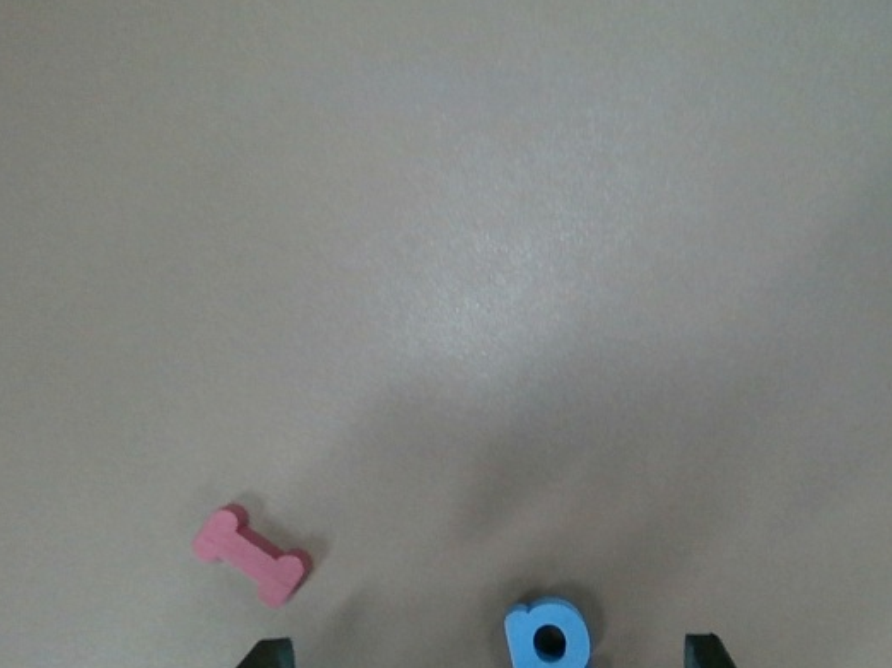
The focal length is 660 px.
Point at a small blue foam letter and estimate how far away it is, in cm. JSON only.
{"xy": [549, 632], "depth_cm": 20.2}
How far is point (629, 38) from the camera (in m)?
0.194
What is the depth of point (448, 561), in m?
0.199
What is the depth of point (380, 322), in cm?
19.6
